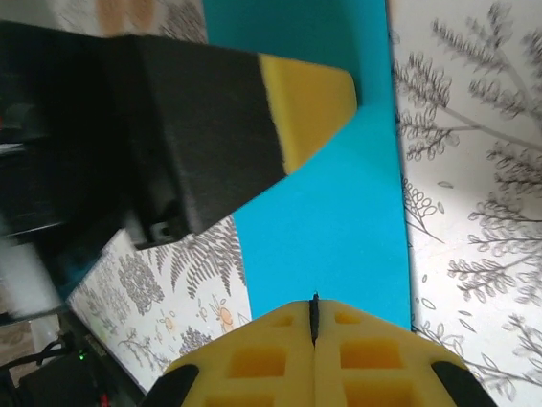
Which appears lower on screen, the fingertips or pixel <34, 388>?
pixel <34, 388>
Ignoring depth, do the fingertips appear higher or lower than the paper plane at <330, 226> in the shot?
lower
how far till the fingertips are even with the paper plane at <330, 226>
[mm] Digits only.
62
